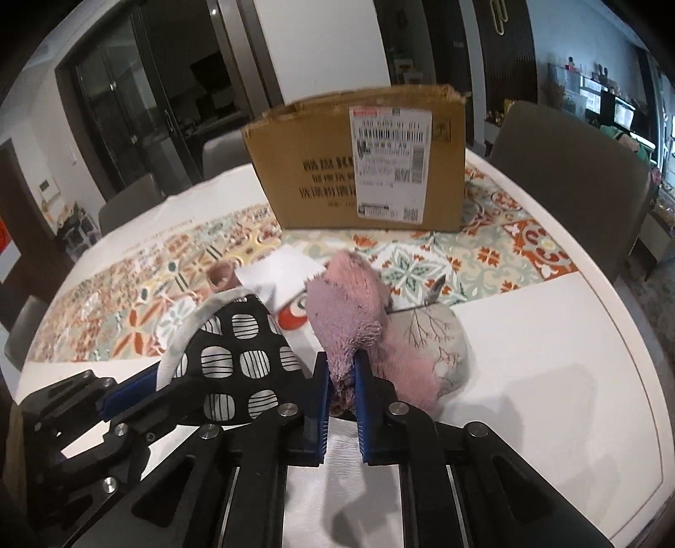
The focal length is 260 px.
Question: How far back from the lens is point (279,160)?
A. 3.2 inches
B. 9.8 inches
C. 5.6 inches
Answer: B.

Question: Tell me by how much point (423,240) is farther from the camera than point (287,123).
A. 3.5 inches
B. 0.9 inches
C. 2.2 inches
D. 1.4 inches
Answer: C.

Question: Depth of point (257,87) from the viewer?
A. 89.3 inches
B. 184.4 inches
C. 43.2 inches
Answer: C.

